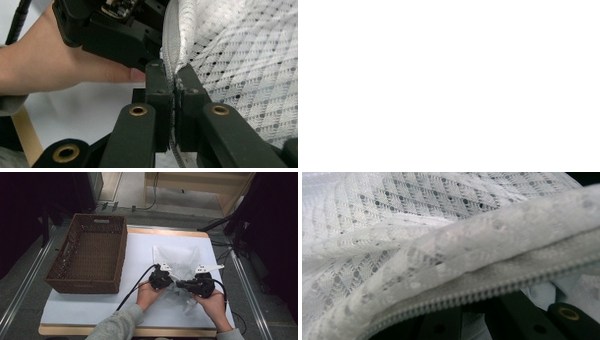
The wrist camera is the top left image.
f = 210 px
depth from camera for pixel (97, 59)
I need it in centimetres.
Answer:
16.0
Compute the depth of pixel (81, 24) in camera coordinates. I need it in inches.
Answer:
4.8
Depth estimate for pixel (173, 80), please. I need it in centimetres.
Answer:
9.5
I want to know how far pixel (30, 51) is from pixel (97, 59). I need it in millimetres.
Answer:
60
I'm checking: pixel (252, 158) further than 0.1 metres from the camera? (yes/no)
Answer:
No
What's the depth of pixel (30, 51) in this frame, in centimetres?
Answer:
17.5
